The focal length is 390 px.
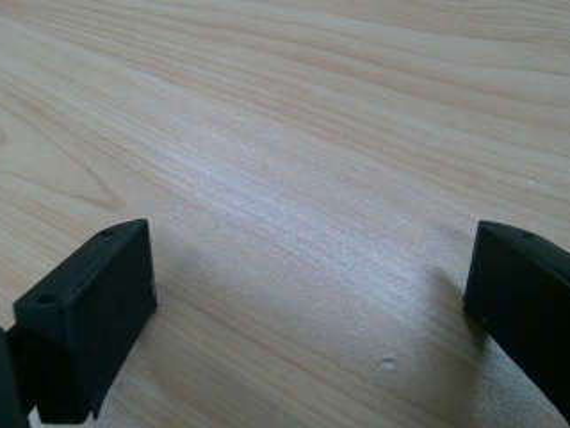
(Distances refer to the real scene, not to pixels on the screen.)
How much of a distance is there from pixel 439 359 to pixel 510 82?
0.338 feet

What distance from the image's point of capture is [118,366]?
7.2 cm

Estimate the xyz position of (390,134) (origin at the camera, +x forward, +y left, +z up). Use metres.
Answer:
(0.128, -0.035, 0.026)

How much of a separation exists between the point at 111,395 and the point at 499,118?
0.143m

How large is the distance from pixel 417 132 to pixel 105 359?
0.363 feet

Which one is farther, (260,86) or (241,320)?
(260,86)

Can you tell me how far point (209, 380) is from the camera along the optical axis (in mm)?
93

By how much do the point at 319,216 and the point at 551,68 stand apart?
10.7 cm

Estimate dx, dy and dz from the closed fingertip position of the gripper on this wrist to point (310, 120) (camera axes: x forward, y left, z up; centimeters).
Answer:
(1.8, -0.3, 4.0)

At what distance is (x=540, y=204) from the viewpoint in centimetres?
11.7

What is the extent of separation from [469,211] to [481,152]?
23mm

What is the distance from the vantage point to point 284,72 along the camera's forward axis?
0.141m

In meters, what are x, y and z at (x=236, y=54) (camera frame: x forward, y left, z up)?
(0.145, 0.019, 0.060)

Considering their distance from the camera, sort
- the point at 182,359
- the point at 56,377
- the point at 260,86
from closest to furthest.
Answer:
the point at 56,377 < the point at 182,359 < the point at 260,86

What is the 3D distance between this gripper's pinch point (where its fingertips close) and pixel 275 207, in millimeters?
14

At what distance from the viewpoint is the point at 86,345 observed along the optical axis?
61mm

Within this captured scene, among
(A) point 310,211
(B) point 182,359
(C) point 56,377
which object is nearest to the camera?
(C) point 56,377

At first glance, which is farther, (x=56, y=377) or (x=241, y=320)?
(x=241, y=320)

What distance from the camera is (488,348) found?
9.8cm

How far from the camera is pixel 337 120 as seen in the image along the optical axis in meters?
0.131

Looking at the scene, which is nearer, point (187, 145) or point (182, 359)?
point (182, 359)

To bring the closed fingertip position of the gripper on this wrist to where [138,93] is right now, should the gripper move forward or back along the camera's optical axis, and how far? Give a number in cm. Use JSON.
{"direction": "forward", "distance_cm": 2.2}

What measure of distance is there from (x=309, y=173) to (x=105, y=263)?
6.9 cm

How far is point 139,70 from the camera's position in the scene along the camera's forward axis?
0.460ft

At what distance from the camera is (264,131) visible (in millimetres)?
128

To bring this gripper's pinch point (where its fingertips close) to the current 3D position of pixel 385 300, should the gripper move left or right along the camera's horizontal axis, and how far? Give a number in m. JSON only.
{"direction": "right", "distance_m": 0.021}

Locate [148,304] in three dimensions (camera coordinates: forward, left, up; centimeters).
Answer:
(9.3, 3.3, -2.2)
